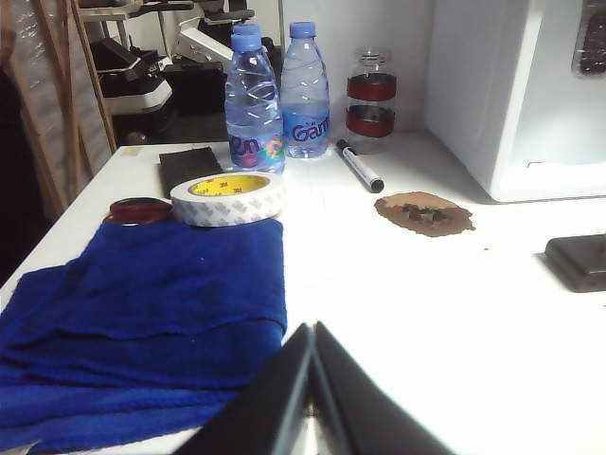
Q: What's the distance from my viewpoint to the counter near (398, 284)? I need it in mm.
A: 353 millimeters
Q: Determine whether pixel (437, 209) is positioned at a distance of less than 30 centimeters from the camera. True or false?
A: false
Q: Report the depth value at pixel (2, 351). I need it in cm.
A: 29.1 centimeters
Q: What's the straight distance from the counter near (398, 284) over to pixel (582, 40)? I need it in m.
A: 0.273 meters
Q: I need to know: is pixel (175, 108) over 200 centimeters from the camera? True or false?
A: true
